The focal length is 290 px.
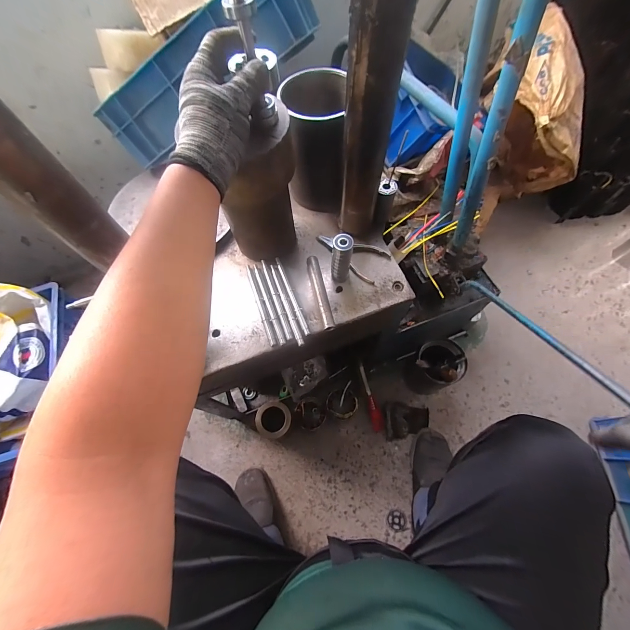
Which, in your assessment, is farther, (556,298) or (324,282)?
(556,298)

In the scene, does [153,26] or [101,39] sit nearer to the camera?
[153,26]

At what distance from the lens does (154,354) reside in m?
0.209

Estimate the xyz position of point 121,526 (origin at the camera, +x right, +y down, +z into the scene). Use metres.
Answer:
(-0.112, 0.123, 0.170)

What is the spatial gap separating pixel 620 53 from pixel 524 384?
40.05 inches

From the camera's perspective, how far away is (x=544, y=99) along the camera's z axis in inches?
27.93

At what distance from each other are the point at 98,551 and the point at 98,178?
3.405 feet

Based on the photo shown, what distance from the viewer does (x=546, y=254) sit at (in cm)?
105.8

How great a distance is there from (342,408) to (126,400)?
0.693 m

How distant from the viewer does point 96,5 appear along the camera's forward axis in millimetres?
590

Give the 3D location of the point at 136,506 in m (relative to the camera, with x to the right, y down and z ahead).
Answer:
(-0.110, 0.119, 0.181)

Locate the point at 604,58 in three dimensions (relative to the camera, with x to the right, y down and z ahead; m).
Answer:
(0.870, -0.770, 0.879)

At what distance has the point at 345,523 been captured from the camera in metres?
0.740

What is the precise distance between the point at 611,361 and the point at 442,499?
85.5cm

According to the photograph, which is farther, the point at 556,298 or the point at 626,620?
the point at 556,298

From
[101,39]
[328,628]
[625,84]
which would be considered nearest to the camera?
[328,628]

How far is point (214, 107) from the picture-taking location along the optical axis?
0.897 feet

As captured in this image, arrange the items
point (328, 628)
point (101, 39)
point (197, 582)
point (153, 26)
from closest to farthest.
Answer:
1. point (328, 628)
2. point (197, 582)
3. point (153, 26)
4. point (101, 39)

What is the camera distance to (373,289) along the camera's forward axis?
1.694 ft

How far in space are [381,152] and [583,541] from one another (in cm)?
55.3

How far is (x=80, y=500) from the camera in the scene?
6.53 inches

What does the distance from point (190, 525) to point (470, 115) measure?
681 millimetres

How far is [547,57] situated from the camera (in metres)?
0.700
